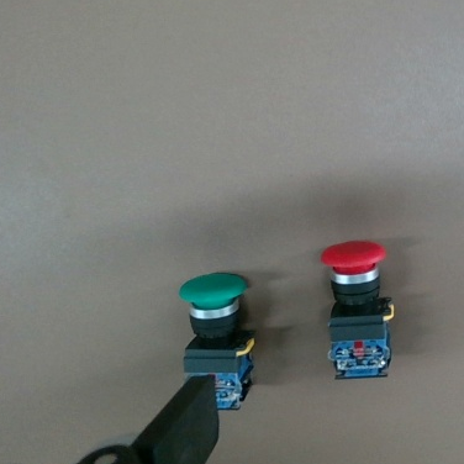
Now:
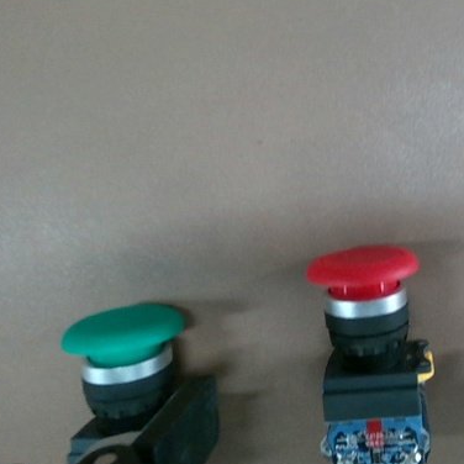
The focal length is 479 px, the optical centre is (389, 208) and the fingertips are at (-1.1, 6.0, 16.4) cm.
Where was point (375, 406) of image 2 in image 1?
[359, 333]
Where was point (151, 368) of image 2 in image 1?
[228, 311]
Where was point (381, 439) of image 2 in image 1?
[362, 352]
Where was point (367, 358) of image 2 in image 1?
[354, 306]
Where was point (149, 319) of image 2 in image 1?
[226, 282]
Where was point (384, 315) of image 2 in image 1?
[365, 282]
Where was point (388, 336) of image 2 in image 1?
[367, 294]
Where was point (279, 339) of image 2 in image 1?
[302, 295]
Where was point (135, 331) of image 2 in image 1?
[218, 289]
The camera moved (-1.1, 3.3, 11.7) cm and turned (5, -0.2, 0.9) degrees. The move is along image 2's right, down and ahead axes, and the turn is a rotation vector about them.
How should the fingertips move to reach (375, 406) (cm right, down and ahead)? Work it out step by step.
Same point in image 1: (359, 333)
Lens distortion: small
Corrected for the turn = (359, 333) rotated by (-5, 0.2, -0.9) degrees = (362, 379)
Parallax in y = 379 - 406 = -27 px
Pixels from centre = 379 - 208 = 171 px
Depth = (focal length · move down - pixels from centre · move ahead) / parallax = (479 · 3.3 - 171 · 11.7) / (-27) = (1580.7 - 2000.7) / (-27) = -420 / (-27) = 15.6 cm
Right of the camera = (x - centre x) · depth / focal length = (375 - 389) · 15.6 / 479 = -0.5 cm
Down from the camera = (y - centre y) · depth / focal length = (406 - 208) · 15.6 / 479 = 6.4 cm
Offset = (right, down, depth) - fingertips = (-0.5, 6.4, 15.6) - (-1.1, 6.0, 16.4) = (0.6, 0.4, -0.8) cm
Between the fingers? yes
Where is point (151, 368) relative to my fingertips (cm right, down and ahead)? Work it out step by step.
Same point in image 1: (228, 311)
Lens distortion: small
Corrected for the turn = (228, 311) rotated by (-5, 0.2, -0.9) degrees = (228, 358)
Parallax in x = 228 - 151 = 77 px
Pixels from centre = 228 - 389 = -161 px
Depth = (focal length · move right - pixels from centre · move ahead) / parallax = (479 · (-1.1) - (-161) · 11.7) / 77 = (-526.9 - (-1883.7)) / 77 = 1356.8 / 77 = 17.6 cm
Right of the camera = (x - centre x) · depth / focal length = (151 - 389) · 17.6 / 479 = -8.7 cm
Down from the camera = (y - centre y) · depth / focal length = (368 - 208) · 17.6 / 479 = 5.9 cm
Offset = (right, down, depth) - fingertips = (-8.7, 5.9, 17.6) - (-1.1, 6.0, 16.4) = (-7.6, -0.1, 1.2) cm
Between the fingers? no
